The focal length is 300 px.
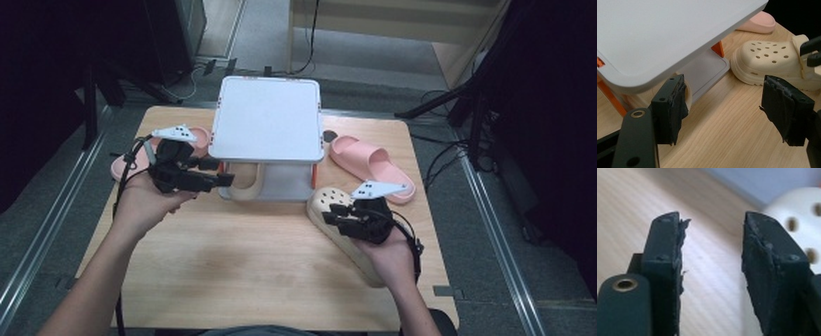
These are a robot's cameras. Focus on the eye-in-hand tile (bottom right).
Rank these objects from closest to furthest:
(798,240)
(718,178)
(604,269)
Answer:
(798,240)
(604,269)
(718,178)

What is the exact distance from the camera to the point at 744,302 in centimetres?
22.4

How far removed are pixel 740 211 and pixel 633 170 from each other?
11.9cm

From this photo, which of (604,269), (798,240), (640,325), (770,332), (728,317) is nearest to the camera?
(640,325)

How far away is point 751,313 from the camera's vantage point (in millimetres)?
212

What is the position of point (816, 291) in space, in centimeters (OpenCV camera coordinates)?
(2.5, 0.9, 7.2)

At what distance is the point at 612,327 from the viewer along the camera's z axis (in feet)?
0.192

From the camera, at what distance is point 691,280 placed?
0.772 ft

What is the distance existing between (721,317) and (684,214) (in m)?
0.096

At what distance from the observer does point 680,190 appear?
0.276 meters

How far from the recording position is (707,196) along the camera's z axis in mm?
270

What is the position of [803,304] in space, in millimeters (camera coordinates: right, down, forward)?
(24, 13, 78)

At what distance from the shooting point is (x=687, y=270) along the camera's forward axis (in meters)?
0.239

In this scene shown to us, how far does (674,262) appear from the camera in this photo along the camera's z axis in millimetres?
79

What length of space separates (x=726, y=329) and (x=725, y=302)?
20mm

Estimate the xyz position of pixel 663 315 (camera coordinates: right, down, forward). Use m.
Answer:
(-0.012, 0.017, 0.081)

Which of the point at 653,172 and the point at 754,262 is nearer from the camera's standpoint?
the point at 754,262

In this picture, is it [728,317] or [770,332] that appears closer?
[770,332]

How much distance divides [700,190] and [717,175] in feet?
0.068

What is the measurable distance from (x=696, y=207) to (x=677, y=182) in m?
0.036

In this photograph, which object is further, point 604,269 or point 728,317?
point 604,269

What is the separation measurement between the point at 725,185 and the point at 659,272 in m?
0.209

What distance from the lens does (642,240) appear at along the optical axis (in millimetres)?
255
